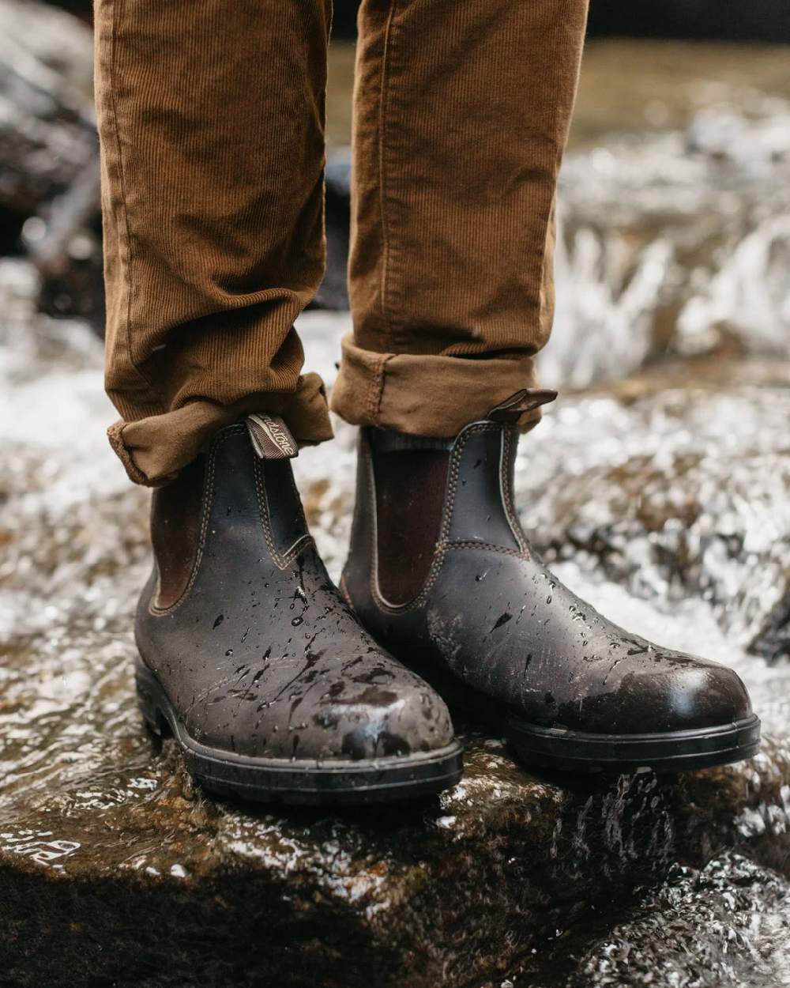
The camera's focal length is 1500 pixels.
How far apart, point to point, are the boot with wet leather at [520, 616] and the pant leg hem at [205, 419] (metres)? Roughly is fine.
0.23
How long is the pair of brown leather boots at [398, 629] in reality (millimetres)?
386
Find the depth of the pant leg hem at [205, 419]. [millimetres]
915
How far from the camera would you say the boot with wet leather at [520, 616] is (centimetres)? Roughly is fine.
94
